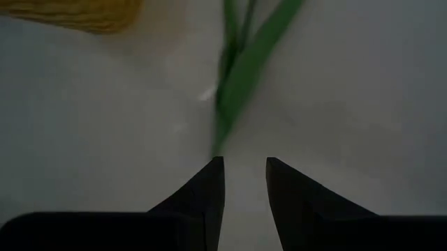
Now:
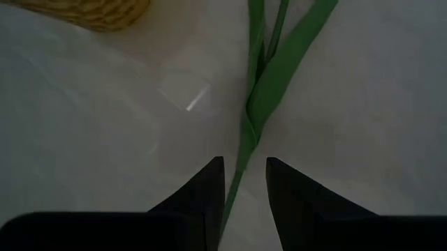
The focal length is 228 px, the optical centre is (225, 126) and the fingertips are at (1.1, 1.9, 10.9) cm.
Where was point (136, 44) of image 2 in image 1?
[131, 44]
